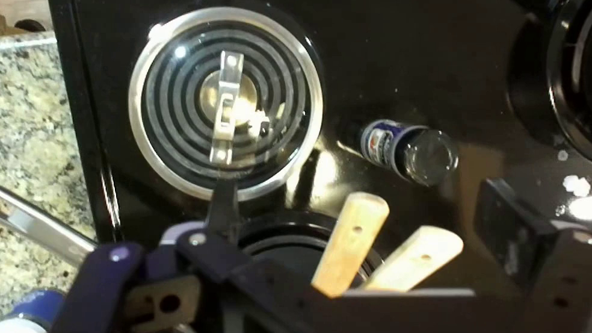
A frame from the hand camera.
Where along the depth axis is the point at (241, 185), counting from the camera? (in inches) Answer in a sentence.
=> From the lens, the point at (241, 185) is about 16.5 inches away.
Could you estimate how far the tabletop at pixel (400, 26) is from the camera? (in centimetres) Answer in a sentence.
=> The tabletop at pixel (400, 26) lies at roughly 43.5 centimetres from the camera.
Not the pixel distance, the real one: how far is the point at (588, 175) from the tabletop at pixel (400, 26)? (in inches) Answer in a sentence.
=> The distance of the point at (588, 175) from the tabletop at pixel (400, 26) is about 10.7 inches.
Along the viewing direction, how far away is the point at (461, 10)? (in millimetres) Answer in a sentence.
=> Measured from the camera, the point at (461, 10) is 443 millimetres away.
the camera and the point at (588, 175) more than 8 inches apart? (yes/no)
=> yes
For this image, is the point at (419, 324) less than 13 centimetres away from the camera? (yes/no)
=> yes
